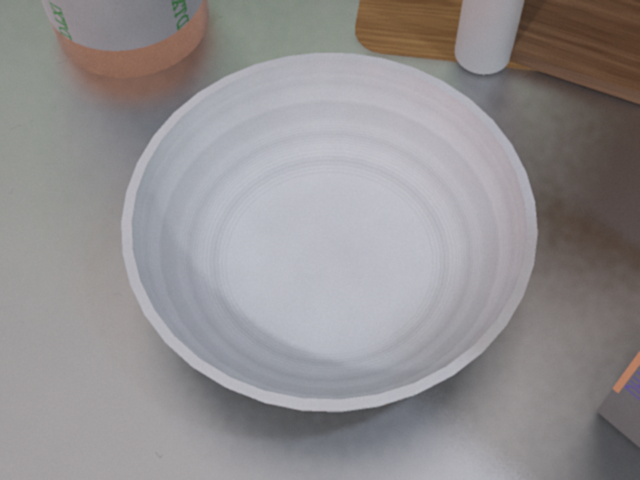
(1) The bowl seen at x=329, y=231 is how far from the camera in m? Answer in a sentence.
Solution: It's 0.309 m away.
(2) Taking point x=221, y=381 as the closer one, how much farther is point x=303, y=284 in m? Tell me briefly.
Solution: Estimated 0.047 m.
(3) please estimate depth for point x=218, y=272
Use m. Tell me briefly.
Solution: About 0.300 m.
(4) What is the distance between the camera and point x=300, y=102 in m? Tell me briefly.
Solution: 0.316 m or so.
